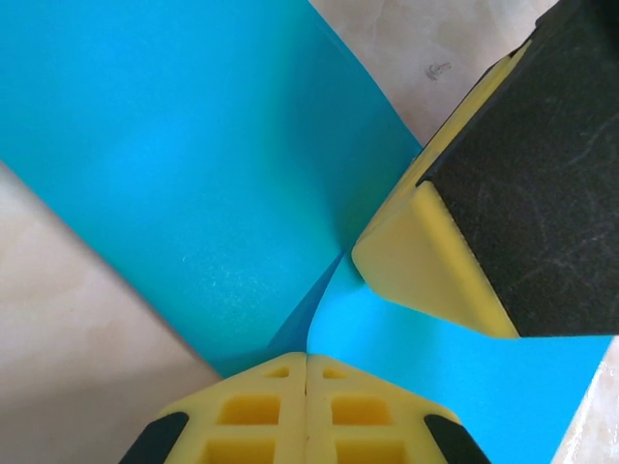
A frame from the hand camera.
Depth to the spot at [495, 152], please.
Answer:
Around 5.9 centimetres
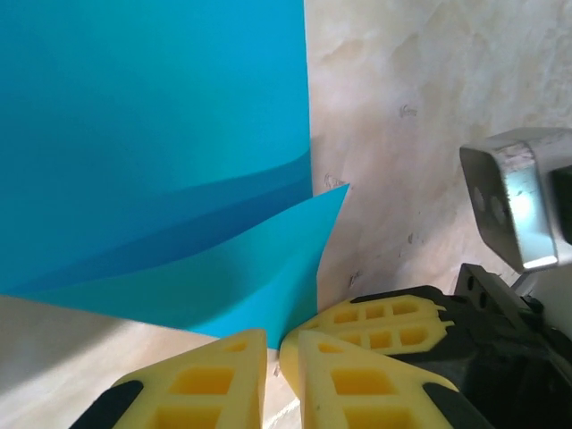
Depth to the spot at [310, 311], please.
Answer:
Around 14.8 centimetres
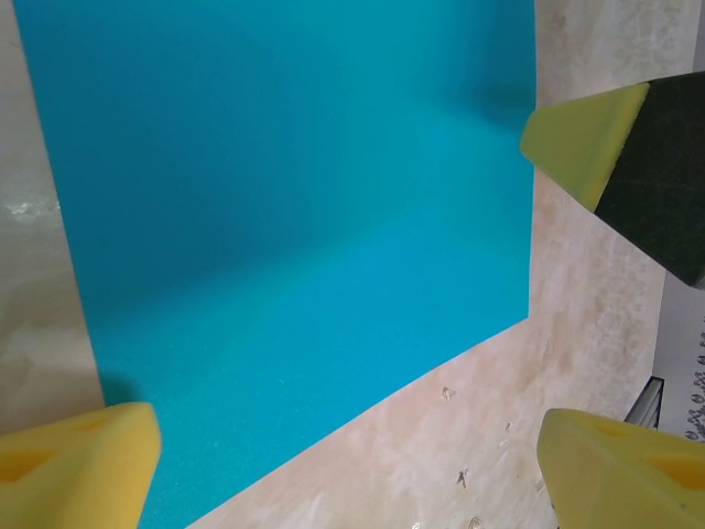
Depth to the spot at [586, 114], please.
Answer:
Around 10.9 centimetres
